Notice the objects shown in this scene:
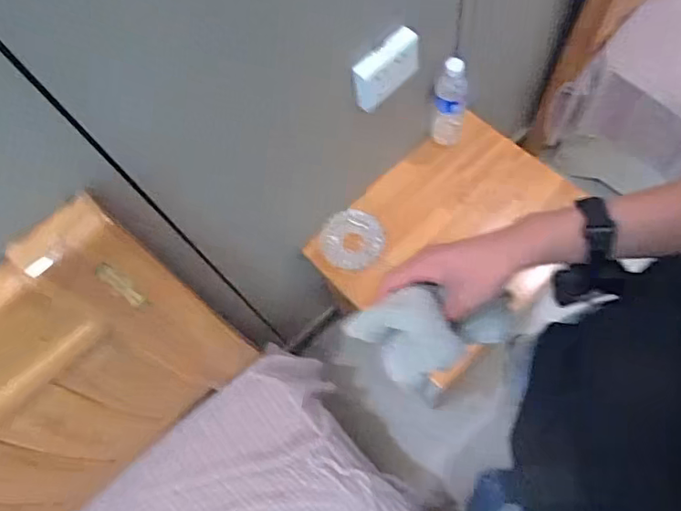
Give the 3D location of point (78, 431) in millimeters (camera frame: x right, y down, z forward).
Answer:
(-403, 269, 830)

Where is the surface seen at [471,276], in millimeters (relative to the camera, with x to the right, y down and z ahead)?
(119, 18, 479)

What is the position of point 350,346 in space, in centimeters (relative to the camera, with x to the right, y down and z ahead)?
(3.5, 29.3, 171.9)

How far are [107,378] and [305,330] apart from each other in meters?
0.640

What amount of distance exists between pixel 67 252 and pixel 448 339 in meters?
0.423

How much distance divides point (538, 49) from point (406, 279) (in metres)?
1.526

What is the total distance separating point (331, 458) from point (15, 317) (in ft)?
2.058

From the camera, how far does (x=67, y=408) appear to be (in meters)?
0.773

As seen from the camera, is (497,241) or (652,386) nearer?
(652,386)

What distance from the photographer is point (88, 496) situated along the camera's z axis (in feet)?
3.325

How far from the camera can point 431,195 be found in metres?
1.130

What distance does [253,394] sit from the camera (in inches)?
41.63

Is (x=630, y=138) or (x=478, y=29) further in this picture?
(x=478, y=29)

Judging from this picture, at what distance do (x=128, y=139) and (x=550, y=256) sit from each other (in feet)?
2.595

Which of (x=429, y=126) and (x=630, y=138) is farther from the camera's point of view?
(x=630, y=138)

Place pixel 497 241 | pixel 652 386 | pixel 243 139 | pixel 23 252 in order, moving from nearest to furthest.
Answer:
pixel 652 386, pixel 497 241, pixel 23 252, pixel 243 139

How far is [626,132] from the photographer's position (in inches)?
54.67

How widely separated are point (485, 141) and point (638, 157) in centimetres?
54.8

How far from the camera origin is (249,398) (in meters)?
1.055

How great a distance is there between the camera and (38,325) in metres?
0.634

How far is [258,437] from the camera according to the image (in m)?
1.036

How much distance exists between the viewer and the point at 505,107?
186.9 cm

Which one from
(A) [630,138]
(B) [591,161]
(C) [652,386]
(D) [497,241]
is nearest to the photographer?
(C) [652,386]
